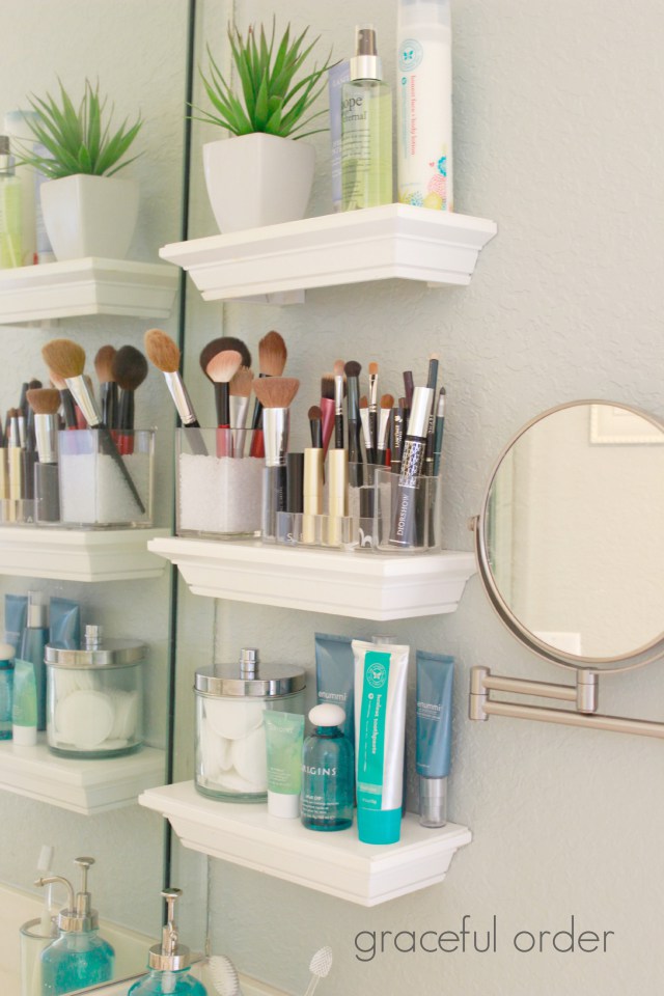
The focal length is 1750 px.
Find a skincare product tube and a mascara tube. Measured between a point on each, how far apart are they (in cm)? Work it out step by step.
Skincare product tube: at (379, 738), depth: about 138.7 cm
Mascara tube: at (412, 470), depth: about 137.9 cm
Offset across the image: about 21.3 cm
Depth offset = 138.7 - 137.9 = 0.8 cm
Straight-line distance = sqrt(offset across the image^2 + depth offset^2) = sqrt(21.3^2 + 0.8^2) = 21.3 cm
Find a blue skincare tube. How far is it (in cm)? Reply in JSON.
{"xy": [434, 736], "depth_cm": 141.1}
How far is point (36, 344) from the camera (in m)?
1.589
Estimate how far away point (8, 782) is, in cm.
159.6
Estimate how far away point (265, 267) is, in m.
1.459
